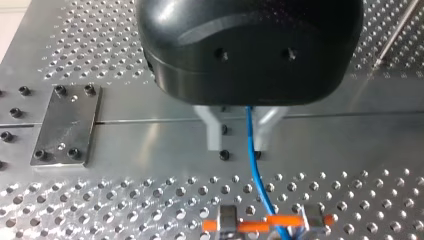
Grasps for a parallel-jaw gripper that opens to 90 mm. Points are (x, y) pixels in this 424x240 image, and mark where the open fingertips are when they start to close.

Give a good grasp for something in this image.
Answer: [[235, 166], [267, 165]]

